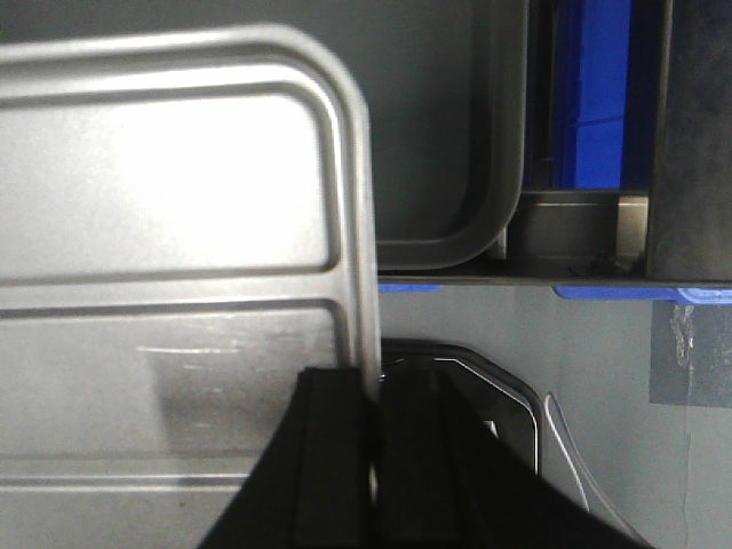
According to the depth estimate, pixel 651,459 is 1.016 m from the camera.
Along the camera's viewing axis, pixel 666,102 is 0.233 m out.
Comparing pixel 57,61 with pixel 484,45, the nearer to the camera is pixel 57,61.
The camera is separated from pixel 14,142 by 0.126 m.
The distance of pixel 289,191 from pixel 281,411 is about 0.053 m.
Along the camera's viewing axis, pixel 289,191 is 0.124 m out.
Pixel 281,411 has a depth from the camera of 0.135 m.
